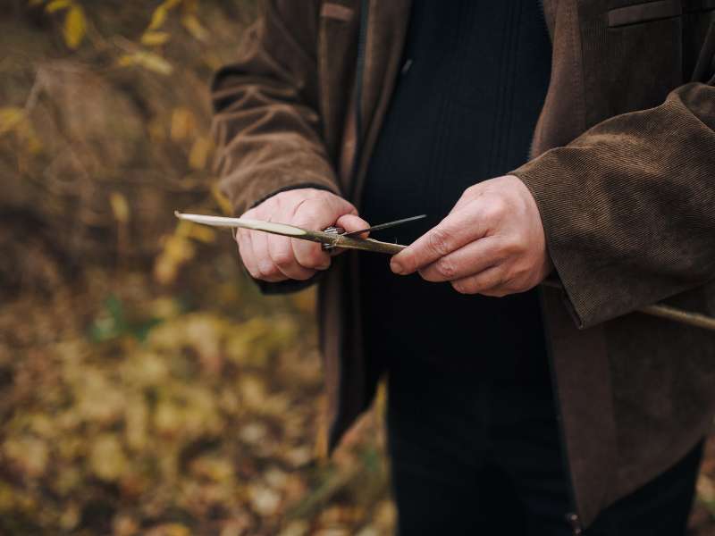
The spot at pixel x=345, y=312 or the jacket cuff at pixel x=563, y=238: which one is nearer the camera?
the jacket cuff at pixel x=563, y=238
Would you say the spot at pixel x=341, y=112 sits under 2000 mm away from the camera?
yes
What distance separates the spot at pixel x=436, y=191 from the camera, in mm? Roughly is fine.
approx. 821 mm
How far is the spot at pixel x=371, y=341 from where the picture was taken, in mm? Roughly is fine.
approx. 1004 mm
